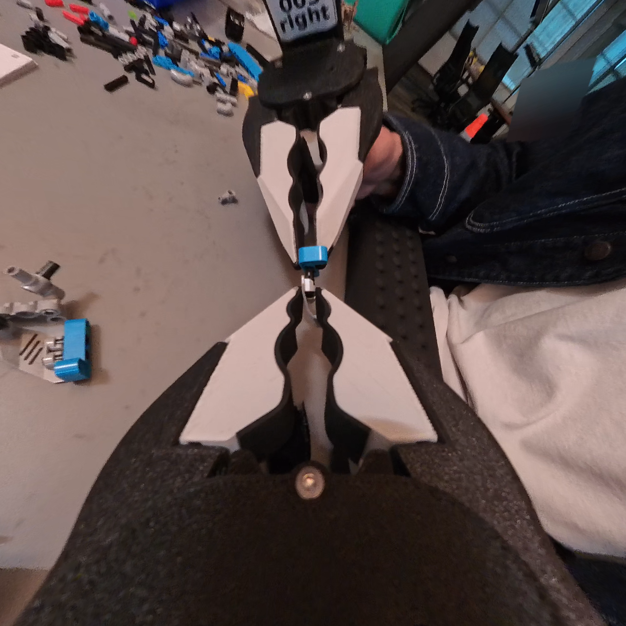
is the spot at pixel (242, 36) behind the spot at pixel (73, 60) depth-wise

Yes.

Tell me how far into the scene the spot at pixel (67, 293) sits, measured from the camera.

~14.2 cm.

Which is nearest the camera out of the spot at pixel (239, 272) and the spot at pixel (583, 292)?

The spot at pixel (239, 272).

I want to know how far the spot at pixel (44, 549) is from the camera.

~10.0 cm.

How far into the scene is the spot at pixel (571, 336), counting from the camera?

~22.7 cm.

